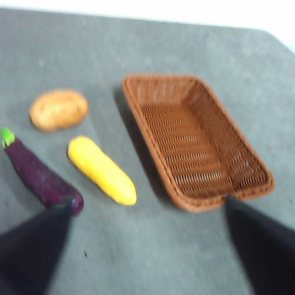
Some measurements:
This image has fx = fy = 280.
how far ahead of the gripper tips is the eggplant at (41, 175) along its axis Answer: 8.6in
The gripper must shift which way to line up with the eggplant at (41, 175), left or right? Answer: left
